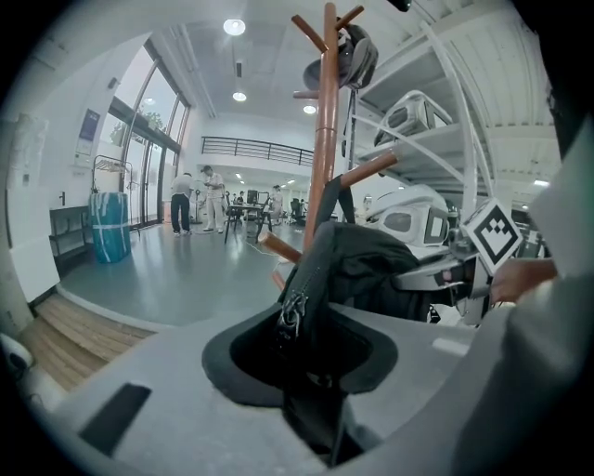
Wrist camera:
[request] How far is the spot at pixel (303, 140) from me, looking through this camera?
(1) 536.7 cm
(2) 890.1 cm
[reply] (1) 536.7 cm
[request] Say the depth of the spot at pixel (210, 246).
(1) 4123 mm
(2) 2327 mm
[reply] (2) 2327 mm
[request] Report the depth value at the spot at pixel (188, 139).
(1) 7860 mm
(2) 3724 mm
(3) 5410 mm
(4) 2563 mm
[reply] (2) 3724 mm
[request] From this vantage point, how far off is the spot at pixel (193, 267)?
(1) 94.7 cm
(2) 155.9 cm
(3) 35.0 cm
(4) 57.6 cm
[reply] (2) 155.9 cm
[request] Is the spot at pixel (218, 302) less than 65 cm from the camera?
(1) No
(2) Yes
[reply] (1) No
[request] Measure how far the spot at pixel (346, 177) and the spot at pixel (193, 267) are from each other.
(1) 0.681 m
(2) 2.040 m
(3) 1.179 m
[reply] (2) 2.040 m
